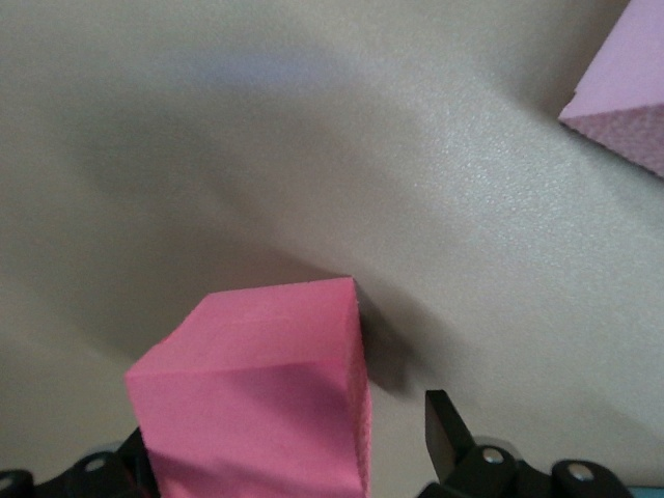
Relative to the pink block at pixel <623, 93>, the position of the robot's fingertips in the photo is lower.
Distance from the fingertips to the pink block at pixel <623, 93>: 6 inches.
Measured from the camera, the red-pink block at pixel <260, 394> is 4 inches away.
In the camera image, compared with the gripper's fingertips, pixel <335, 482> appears lower.
